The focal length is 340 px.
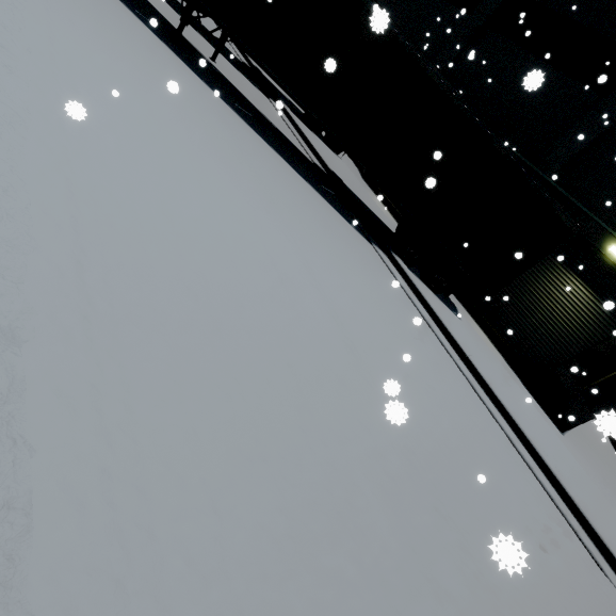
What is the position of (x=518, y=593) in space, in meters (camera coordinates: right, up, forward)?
(2.67, -3.63, 4.18)

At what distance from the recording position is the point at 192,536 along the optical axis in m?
2.28

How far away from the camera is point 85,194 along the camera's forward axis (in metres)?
3.81

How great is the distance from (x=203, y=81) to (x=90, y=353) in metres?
10.2

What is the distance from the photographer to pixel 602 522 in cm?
726

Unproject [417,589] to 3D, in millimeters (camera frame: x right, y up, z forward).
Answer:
(1063, -2746, 3210)

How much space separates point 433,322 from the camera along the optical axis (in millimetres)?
9370

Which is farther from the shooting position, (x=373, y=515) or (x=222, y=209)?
(x=222, y=209)

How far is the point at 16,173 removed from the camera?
131 inches

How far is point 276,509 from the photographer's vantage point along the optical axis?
2804 mm

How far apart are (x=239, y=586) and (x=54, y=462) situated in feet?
4.78

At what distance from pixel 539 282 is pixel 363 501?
13.7 metres

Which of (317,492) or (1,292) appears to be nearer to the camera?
(1,292)

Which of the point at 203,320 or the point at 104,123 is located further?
the point at 104,123

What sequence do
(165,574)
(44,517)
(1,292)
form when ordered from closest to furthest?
(44,517) < (165,574) < (1,292)

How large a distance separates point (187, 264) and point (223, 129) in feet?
18.9

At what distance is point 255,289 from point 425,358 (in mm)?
4460

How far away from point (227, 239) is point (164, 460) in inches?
136

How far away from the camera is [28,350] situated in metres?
2.39

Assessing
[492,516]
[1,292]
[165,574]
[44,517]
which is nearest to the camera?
[44,517]

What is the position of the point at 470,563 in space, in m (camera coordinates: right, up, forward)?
(1.95, -3.07, 3.97)

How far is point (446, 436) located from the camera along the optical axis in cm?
566

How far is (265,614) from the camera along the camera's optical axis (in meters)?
2.25
